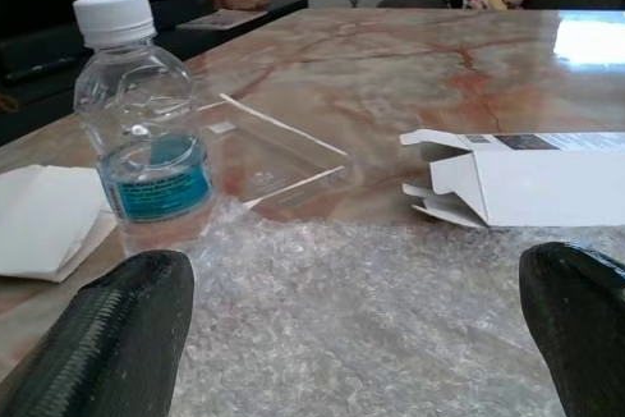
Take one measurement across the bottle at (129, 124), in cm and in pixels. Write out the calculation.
Actual size ≈ 4.7 cm
Opposite edges: (88, 132), (195, 112)
Size in pixels = √((195 - 88)² + (132 - 112)²) = 109 px
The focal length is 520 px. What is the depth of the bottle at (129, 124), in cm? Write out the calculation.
Distance from the camera = focal length · actual size / size in pixels = 520 · 4.7 / 109 = 22.4 cm
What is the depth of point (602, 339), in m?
0.07
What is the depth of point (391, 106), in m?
0.46
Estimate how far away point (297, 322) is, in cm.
21.2
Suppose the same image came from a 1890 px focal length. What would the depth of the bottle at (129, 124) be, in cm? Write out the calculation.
Distance from the camera = focal length · actual size / size in pixels = 1890 · 4.7 / 109 = 81.5 cm
